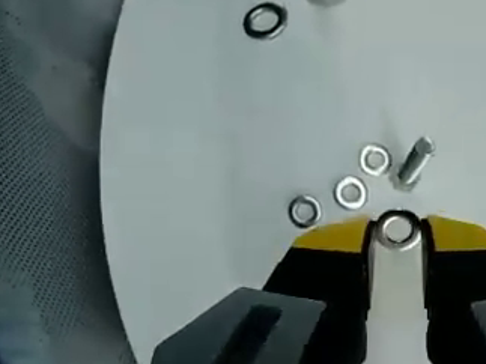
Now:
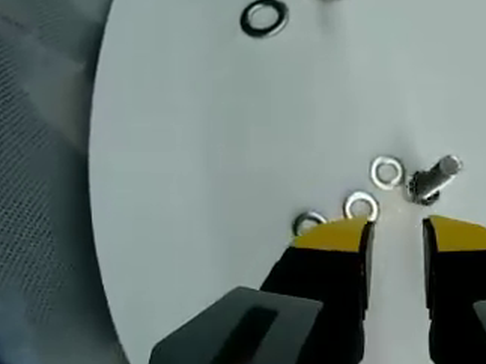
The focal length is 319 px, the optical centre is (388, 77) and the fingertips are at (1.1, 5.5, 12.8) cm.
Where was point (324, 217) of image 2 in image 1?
[317, 201]
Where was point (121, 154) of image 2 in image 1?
[131, 148]
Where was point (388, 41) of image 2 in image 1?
[379, 40]
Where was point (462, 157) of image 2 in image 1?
[435, 139]
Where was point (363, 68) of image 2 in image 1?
[354, 65]
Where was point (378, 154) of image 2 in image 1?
[367, 143]
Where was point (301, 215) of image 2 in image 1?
[295, 199]
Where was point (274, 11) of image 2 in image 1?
[274, 14]
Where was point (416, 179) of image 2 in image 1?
[401, 167]
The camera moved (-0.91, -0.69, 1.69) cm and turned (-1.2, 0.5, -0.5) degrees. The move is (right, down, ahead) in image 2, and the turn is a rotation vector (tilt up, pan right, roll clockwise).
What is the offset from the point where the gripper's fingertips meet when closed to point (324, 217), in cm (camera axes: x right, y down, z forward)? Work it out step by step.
Match in image 1: (317, 201)
Lens distortion: too large to triangulate
Estimated depth: about 15.2 cm
Right of the camera: about -3.3 cm
Down from the camera: about 7.3 cm
From the fingertips = (right, down, depth) - fingertips = (-3.3, 7.3, 15.2) - (1.1, 5.5, 12.8) = (-4.4, 1.8, 2.4) cm
Between the fingers? no
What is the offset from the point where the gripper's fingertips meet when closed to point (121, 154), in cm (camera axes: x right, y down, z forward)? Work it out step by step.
Match in image 1: (131, 148)
Lens distortion: too large to triangulate
Estimated depth: about 14.8 cm
Right of the camera: about -17.4 cm
Down from the camera: about 5.0 cm
From the fingertips = (right, down, depth) - fingertips = (-17.4, 5.0, 14.8) - (1.1, 5.5, 12.8) = (-18.5, -0.5, 2.0) cm
Between the fingers? no
